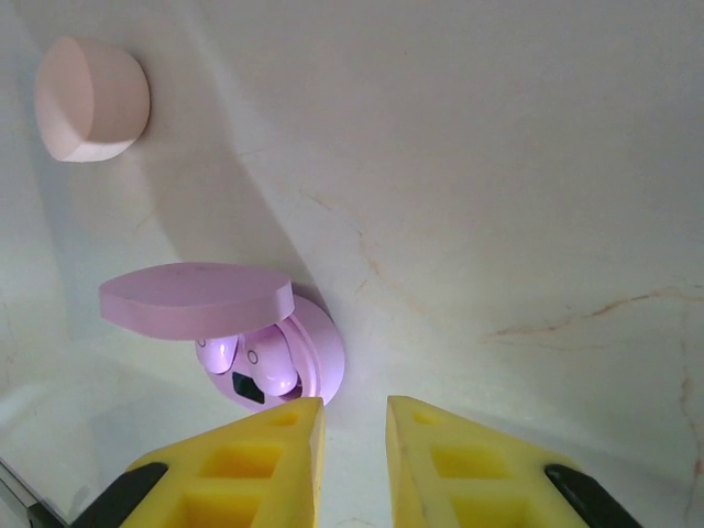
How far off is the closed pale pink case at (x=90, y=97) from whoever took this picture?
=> around 15.4 centimeters
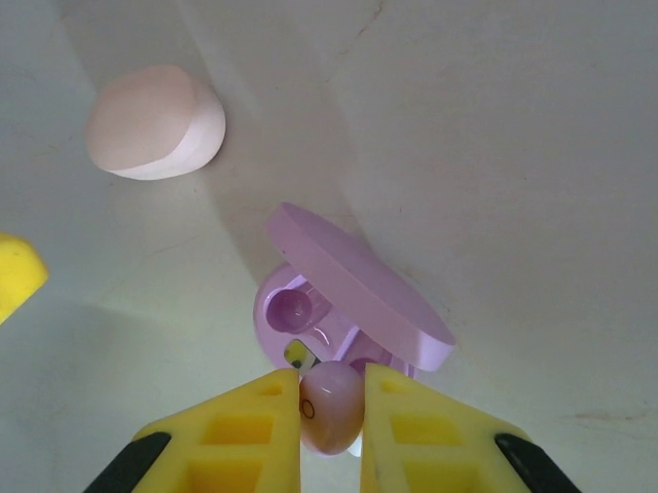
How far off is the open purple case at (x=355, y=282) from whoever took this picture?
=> around 9.9 centimeters
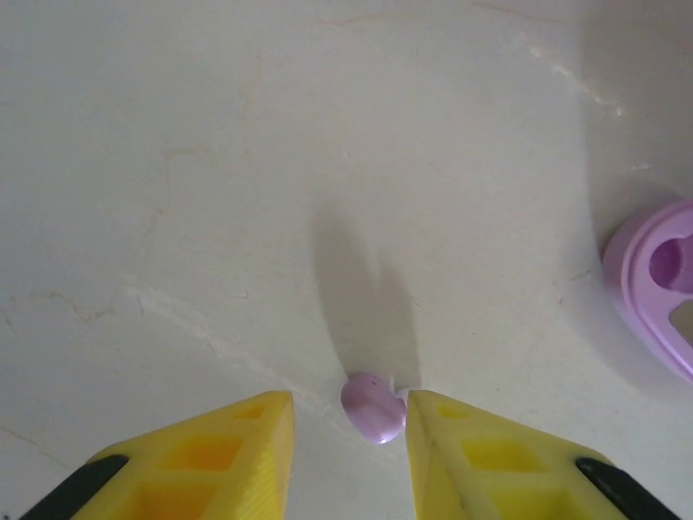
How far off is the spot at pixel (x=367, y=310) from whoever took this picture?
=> around 13.3 centimeters
